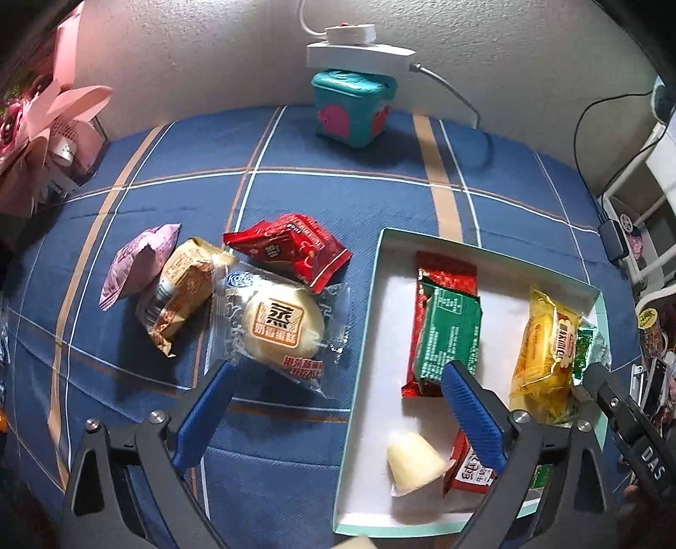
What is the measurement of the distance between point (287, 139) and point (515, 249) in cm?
29.8

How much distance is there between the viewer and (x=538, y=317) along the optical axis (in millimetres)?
181

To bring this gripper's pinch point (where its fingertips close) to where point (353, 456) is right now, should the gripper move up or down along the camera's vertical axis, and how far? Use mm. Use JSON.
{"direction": "down", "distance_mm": 88}

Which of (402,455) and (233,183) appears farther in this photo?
(233,183)

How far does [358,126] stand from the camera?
248 mm

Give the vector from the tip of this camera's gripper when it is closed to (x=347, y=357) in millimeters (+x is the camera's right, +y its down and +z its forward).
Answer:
(8, 17, 61)

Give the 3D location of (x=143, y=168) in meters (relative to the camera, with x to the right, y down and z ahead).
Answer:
(-0.281, -0.176, 0.268)

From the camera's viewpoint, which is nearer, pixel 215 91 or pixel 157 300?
pixel 157 300

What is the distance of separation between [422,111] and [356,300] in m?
0.326

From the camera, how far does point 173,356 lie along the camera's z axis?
6.67 inches

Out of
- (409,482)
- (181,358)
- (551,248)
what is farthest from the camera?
(551,248)

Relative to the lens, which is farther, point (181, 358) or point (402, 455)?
point (181, 358)

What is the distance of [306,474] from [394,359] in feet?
0.371

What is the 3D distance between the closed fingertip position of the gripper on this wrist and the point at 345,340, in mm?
51

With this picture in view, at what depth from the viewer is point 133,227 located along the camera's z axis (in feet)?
0.756

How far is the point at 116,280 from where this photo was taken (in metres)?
0.139

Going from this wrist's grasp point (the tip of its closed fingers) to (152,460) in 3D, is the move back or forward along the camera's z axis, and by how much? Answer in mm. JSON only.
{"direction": "back", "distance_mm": 86}

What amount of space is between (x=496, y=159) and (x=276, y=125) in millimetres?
317

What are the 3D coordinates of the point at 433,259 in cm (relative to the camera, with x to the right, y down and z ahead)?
(8.5, -2.6, 21.4)

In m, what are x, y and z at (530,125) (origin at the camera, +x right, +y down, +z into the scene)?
(0.334, -0.283, 0.283)

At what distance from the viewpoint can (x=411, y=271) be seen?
0.217m

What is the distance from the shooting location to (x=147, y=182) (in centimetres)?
25.7

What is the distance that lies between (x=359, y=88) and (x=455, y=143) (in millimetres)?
172

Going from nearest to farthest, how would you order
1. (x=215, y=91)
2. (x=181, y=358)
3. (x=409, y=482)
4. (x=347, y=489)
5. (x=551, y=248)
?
(x=409, y=482)
(x=347, y=489)
(x=181, y=358)
(x=551, y=248)
(x=215, y=91)

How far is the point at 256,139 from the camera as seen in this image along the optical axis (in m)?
0.280

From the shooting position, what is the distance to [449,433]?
0.555ft

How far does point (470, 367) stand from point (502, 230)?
6.99 inches
